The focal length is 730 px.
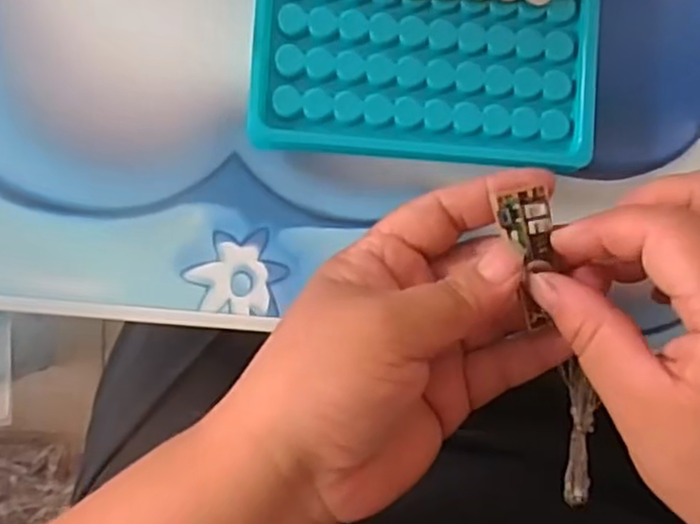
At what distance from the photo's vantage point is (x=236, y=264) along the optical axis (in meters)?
0.289

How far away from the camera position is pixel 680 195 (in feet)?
0.742

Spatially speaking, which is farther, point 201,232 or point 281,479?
point 201,232

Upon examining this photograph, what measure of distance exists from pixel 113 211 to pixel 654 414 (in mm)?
207

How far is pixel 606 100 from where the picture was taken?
0.983 ft

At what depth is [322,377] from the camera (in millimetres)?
222

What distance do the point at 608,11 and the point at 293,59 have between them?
134 mm

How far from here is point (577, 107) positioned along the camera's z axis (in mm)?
287

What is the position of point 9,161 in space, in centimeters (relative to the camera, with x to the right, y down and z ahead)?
(-12.9, -3.8, 28.3)

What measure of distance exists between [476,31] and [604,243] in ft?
0.349

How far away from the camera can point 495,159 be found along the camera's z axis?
28.7 centimetres

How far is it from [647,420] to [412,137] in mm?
133

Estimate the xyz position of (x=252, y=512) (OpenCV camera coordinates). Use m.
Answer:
(-0.029, 0.074, 0.218)

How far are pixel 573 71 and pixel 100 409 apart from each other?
0.287m

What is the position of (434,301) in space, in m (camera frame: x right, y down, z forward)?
(0.027, 0.013, 0.234)

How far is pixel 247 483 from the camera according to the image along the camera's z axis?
0.216 m

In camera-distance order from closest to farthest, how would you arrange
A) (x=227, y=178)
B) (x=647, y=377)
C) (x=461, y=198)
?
1. (x=647, y=377)
2. (x=461, y=198)
3. (x=227, y=178)

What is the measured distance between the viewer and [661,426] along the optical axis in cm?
21.5

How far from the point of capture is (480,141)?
0.285 meters

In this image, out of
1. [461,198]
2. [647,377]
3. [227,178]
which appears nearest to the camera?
[647,377]

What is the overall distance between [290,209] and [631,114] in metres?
0.146

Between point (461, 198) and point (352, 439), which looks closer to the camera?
point (352, 439)
